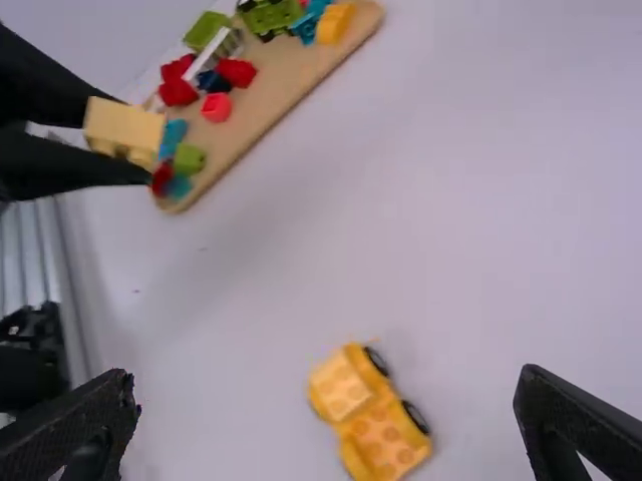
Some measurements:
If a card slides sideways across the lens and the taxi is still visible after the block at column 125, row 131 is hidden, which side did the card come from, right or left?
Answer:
left
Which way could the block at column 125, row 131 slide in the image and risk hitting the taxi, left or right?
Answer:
right
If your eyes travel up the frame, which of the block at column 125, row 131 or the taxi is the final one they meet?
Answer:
the block
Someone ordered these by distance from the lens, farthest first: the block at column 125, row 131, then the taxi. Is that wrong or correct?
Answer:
wrong
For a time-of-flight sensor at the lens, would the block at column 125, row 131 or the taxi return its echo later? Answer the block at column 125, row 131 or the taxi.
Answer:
the taxi
